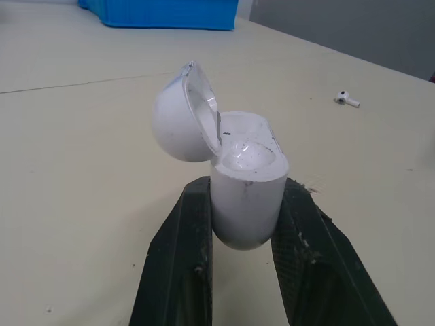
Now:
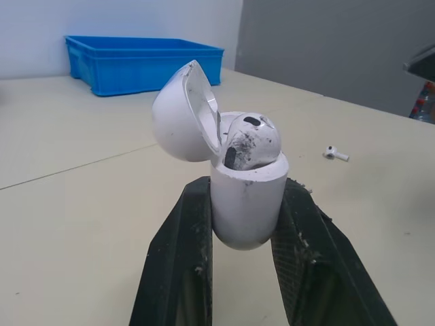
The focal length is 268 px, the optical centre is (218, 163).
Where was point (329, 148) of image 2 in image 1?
[342, 93]
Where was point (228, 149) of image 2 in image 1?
moved
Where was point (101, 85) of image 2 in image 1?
[111, 16]
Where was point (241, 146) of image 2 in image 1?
moved
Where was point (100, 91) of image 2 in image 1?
[109, 21]
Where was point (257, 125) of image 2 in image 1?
moved
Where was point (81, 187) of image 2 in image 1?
[91, 100]
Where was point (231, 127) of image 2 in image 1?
moved
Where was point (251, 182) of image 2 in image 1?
moved
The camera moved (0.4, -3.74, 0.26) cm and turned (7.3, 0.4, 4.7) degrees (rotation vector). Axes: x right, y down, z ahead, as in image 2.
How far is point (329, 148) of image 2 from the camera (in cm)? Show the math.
In image 1: (342, 93)
Lens distortion: small
Without the rotation = (342, 93) rotated by (-7.3, -0.4, -4.7) degrees = (332, 119)
Shift in y = 119 - 148 = -29 px
Pixels from centre = 119 - 163 = -44 px
Depth = (focal length * move down - pixels from centre * move ahead) / shift = (268 * (-3.74) - (-44) * 0.26) / (-29) = (-1002.32 - (-11.44)) / (-29) = -990.88 / (-29) = 34.2 cm
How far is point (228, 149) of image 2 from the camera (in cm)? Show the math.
In image 1: it moved, so can't triangulate
Estimated depth ≈ 6.6 cm
